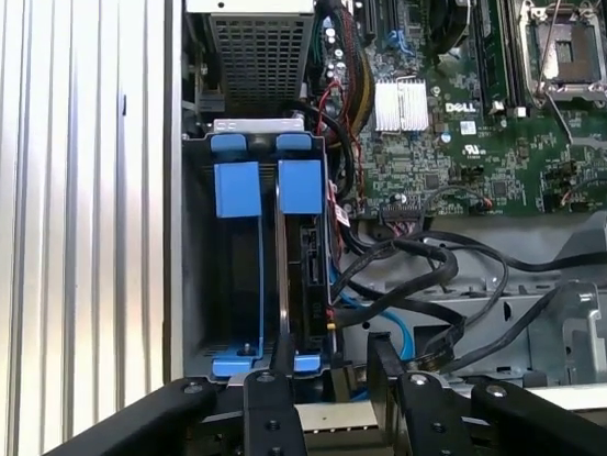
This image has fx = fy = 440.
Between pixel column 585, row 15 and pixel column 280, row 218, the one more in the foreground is pixel column 280, row 218.
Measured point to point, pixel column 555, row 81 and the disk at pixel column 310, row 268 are 30.7 centimeters apart.
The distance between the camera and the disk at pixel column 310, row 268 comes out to 20.8 centimeters.
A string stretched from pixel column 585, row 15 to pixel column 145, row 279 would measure 44.4 centimeters.
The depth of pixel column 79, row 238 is 34.9 centimeters.
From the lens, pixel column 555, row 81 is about 37.2 centimeters away.
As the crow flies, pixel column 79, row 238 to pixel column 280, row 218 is 22.0 centimeters.
